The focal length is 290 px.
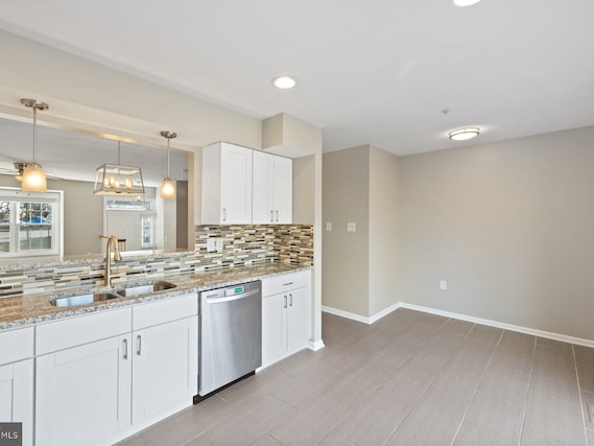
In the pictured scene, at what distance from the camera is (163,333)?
198cm

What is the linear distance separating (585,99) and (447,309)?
289cm

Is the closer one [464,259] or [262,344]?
[262,344]

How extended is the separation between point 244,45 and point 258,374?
103 inches

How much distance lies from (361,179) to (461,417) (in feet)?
9.21

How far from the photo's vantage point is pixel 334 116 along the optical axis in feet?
9.87

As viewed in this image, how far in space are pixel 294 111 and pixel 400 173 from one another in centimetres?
256

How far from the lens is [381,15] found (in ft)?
5.15

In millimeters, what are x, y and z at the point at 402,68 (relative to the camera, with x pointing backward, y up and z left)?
(-2113, 1097, -742)

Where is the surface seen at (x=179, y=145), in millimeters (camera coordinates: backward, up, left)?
(-2787, 750, 1149)

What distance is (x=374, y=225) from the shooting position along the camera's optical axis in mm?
4113

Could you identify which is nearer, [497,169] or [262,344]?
[262,344]

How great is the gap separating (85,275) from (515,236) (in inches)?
184

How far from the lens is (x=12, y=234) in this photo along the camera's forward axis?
2340 mm

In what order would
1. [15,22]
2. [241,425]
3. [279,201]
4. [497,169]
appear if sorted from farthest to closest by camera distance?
[497,169] > [279,201] > [241,425] > [15,22]

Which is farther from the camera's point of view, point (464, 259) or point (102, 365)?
point (464, 259)

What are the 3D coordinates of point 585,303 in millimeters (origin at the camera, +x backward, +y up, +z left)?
(-3424, -897, -3208)

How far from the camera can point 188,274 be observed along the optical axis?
2740 millimetres

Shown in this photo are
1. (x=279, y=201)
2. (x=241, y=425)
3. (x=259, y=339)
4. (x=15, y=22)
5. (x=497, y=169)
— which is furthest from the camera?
(x=497, y=169)

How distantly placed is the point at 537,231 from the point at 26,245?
17.5ft

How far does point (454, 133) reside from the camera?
11.5 feet

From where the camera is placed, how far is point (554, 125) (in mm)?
3359

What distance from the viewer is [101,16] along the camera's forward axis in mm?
1519
